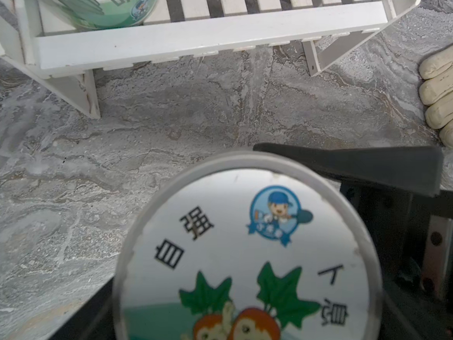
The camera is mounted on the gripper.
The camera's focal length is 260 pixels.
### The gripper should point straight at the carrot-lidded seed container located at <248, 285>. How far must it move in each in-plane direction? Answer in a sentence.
Translate 0mm left and 18mm up.

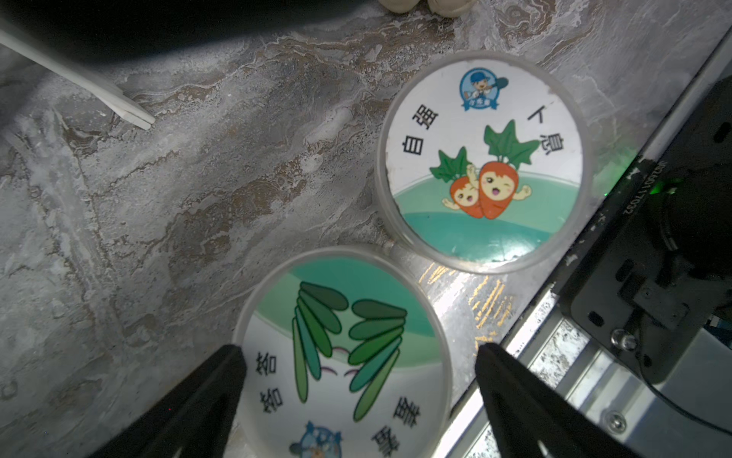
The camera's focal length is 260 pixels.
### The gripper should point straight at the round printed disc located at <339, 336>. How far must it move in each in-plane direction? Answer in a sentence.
Translate 7mm left and 14mm up.

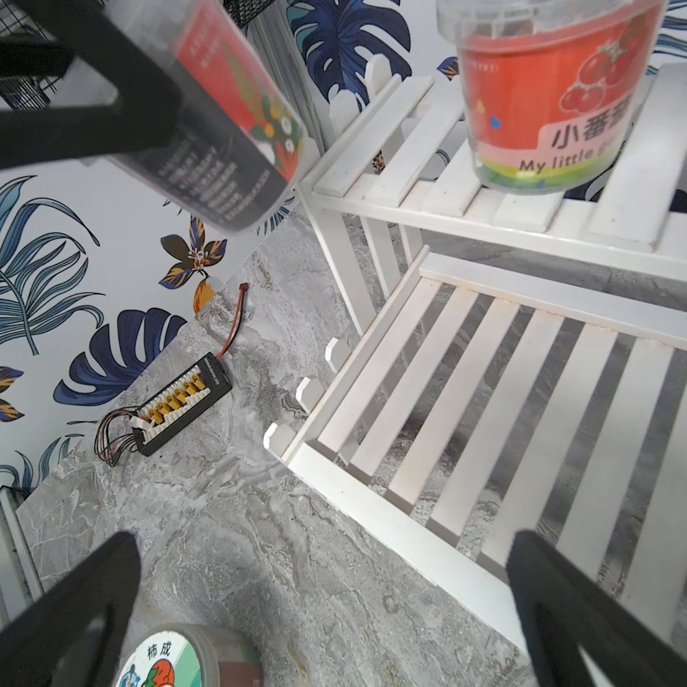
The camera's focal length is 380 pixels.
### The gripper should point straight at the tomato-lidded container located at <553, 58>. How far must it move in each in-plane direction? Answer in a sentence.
Translate 65mm right and 105mm up.

